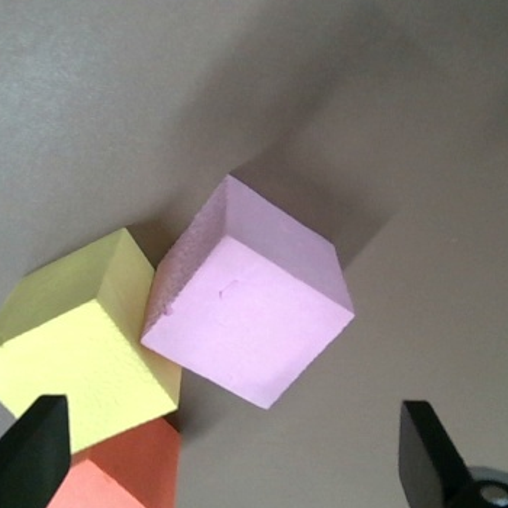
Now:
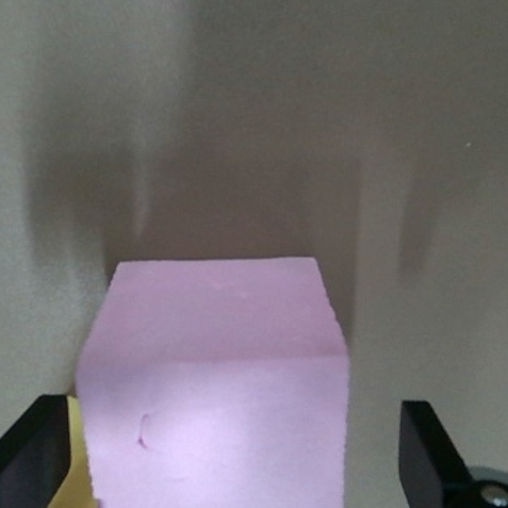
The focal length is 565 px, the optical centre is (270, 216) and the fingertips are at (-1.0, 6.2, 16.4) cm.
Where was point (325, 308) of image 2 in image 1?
[341, 279]
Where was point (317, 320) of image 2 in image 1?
[338, 285]
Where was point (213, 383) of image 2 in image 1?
[282, 286]
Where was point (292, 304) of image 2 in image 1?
[325, 267]
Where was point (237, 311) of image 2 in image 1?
[298, 253]
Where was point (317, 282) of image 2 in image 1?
[335, 261]
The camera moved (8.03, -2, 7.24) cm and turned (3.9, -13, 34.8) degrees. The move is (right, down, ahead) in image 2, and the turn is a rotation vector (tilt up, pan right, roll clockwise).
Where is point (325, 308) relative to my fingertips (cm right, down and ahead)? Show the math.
In image 1: (341, 279)
Lens distortion: small
With the camera's turn undone = (341, 279) rotated by (-3.9, 13, -34.8) degrees = (508, 226)
Disparity in x = 508 - 325 = 183 px
Pixels from centre = 508 - 270 = 238 px
Depth = (focal length * move right - pixels from centre * move ahead) / disparity = (565 * 8.03 - 238 * 7.24) / 183 = (4536.95 - 1723.12) / 183 = 2813.83 / 183 = 15.4 cm
Right of the camera = (x - centre x) * depth / focal length = (325 - 270) * 15.4 / 565 = 1.5 cm
Down from the camera = (y - centre y) * depth / focal length = (308 - 216) * 15.4 / 565 = 2.5 cm
From the fingertips = (right, down, depth) - fingertips = (1.5, 2.5, 15.4) - (-1.0, 6.2, 16.4) = (2.5, -3.7, -1.0) cm
Is that point where the fingertips would close? no
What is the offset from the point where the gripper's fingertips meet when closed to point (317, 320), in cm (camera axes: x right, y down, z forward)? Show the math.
In image 1: (338, 285)
Lens distortion: small
With the camera's turn undone = (338, 285) rotated by (-3.9, 13, -34.8) degrees = (509, 233)
Disparity in x = 509 - 317 = 192 px
Pixels from centre = 509 - 270 = 239 px
Depth = (focal length * move right - pixels from centre * move ahead) / disparity = (565 * 8.03 - 239 * 7.24) / 192 = (4536.95 - 1730.36) / 192 = 2806.59 / 192 = 14.6 cm
Right of the camera = (x - centre x) * depth / focal length = (317 - 270) * 14.6 / 565 = 1.2 cm
Down from the camera = (y - centre y) * depth / focal length = (320 - 216) * 14.6 / 565 = 2.7 cm
From the fingertips = (right, down, depth) - fingertips = (1.2, 2.7, 14.6) - (-1.0, 6.2, 16.4) = (2.2, -3.5, -1.8) cm
Is that point where the fingertips would close? no
